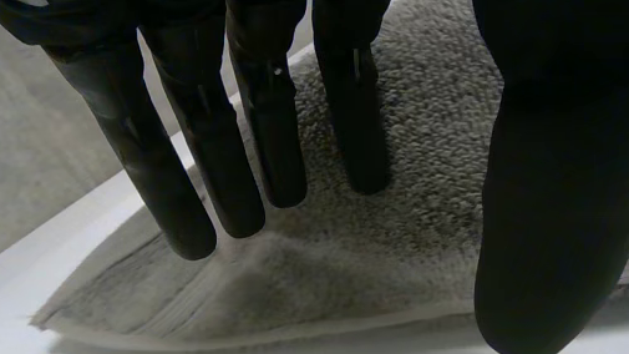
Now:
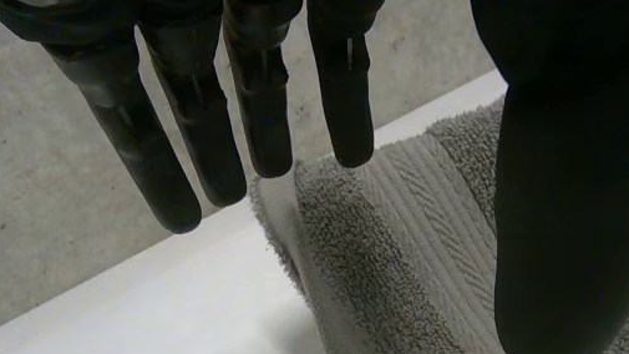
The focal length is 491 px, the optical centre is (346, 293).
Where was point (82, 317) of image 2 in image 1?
out of view
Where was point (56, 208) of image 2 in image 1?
out of view
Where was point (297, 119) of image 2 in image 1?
hidden
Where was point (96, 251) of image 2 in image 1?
out of view
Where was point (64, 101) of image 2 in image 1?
out of view
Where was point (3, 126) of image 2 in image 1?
out of view
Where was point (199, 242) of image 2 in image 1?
[104, 207]
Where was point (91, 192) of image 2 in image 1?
out of view
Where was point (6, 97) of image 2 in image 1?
out of view
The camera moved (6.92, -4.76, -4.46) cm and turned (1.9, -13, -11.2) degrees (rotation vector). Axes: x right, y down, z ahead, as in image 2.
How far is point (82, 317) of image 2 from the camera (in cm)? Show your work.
Match in image 1: out of view, so can't triangulate
Estimated depth ≈ 54.1 cm
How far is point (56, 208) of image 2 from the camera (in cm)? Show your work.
Match in image 1: out of view, so can't triangulate
Estimated depth ≈ 59.6 cm
